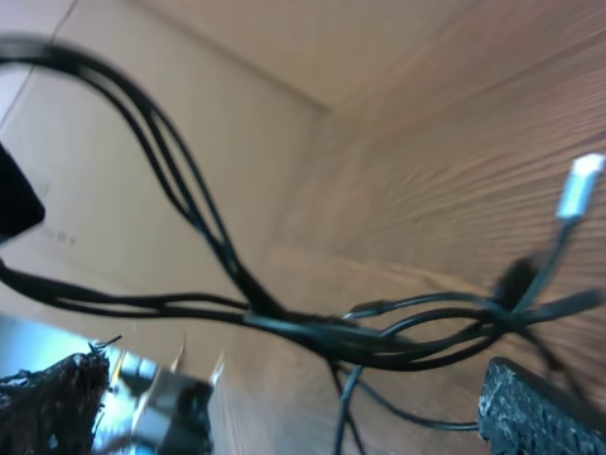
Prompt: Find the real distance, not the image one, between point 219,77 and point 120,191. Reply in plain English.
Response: The direct distance between point 219,77 and point 120,191 works out to 371 millimetres.

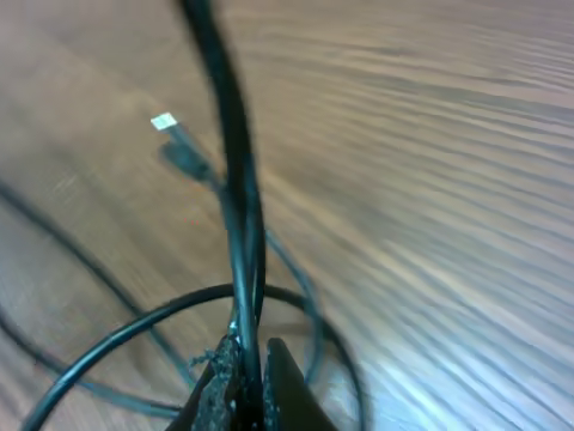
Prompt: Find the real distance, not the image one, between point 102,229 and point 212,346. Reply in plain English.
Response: The direct distance between point 102,229 and point 212,346 works out to 112 millimetres.

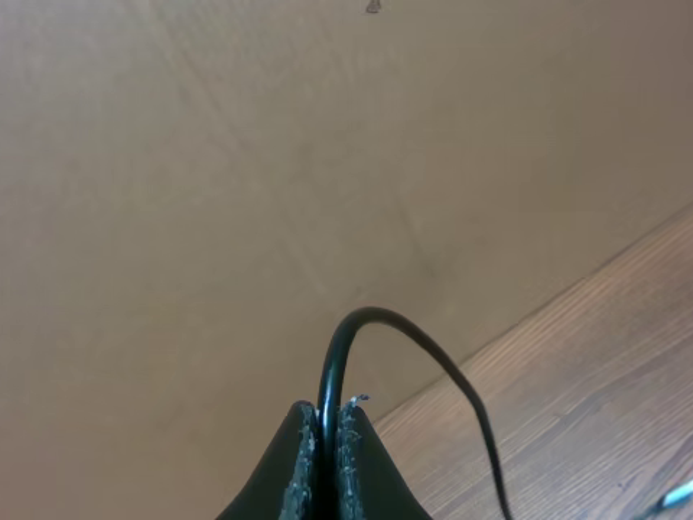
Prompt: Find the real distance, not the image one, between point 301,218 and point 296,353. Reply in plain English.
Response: The direct distance between point 301,218 and point 296,353 works out to 187 millimetres.

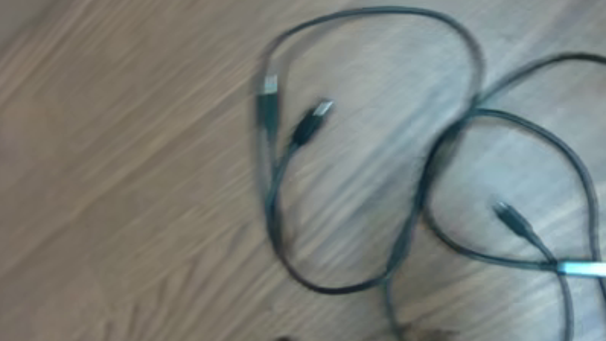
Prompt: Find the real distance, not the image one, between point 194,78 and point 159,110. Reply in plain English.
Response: The direct distance between point 194,78 and point 159,110 works out to 40 millimetres.

